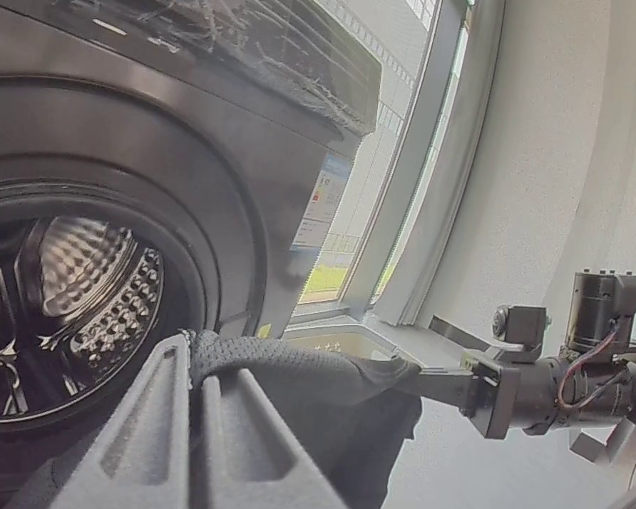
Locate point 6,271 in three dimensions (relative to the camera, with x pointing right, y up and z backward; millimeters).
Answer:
(-446, -54, -427)

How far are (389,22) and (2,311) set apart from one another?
186.3 cm

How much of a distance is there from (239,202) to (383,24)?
163.0 centimetres

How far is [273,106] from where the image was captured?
0.302 m

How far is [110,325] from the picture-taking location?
565 millimetres

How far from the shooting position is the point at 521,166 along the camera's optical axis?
7.357 ft

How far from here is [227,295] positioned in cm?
38.7

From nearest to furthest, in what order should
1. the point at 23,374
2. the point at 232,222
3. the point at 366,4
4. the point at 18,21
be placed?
the point at 18,21 → the point at 232,222 → the point at 23,374 → the point at 366,4

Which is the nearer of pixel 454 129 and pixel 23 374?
pixel 23 374

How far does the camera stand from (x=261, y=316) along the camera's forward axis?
44.4cm

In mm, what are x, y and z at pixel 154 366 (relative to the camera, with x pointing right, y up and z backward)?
(-34, -26, -78)

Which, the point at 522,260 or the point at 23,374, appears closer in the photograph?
the point at 23,374

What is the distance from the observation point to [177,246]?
29.7 centimetres

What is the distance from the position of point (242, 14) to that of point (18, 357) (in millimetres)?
620

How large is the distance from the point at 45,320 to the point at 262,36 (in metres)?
0.582

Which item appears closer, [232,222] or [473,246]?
[232,222]

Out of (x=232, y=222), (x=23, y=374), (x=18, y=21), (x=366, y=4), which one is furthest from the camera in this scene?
(x=366, y=4)

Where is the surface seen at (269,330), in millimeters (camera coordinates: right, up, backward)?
(-56, -94, -470)

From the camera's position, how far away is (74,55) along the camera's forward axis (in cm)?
15.7

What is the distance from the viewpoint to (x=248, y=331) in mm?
439

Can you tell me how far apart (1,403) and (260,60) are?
60.2 centimetres

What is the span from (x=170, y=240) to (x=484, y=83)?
2.398m

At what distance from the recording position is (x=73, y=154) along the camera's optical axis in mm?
193
